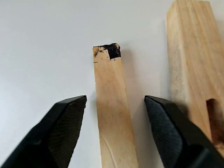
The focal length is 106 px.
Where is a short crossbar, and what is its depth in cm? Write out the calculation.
Position in the image: (111, 105)
Edge pixels: (97, 109), (127, 105)
Span in pixels = sqrt((127 - 97)^2 + (109 - 105)^2) = 30 px
Real span: about 2.5 cm
Depth = focal length * real span / span in pixels = 106 * 2.5 / 30 = 8.8 cm
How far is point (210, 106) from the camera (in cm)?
7.5
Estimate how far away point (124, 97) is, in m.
0.087
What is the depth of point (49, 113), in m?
0.064
